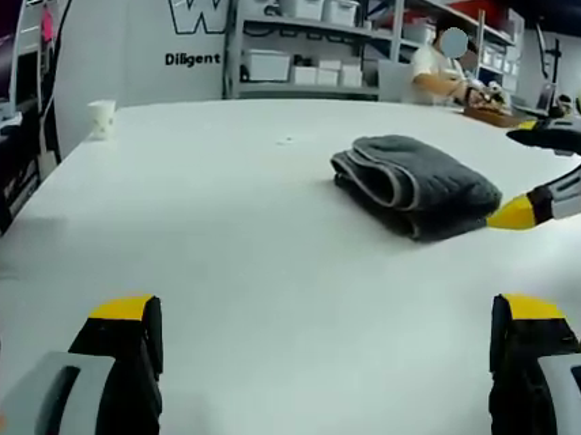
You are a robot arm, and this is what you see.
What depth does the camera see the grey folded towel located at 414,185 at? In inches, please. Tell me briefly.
The grey folded towel located at 414,185 sits 10.7 inches from the camera.
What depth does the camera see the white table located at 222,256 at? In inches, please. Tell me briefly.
The white table located at 222,256 sits 10.2 inches from the camera.
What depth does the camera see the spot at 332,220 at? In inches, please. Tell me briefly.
The spot at 332,220 sits 12.7 inches from the camera.
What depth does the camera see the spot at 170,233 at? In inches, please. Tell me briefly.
The spot at 170,233 sits 11.2 inches from the camera.
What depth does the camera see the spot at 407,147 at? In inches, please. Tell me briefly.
The spot at 407,147 sits 14.7 inches from the camera.
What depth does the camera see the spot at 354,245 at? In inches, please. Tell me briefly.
The spot at 354,245 sits 11.1 inches from the camera.
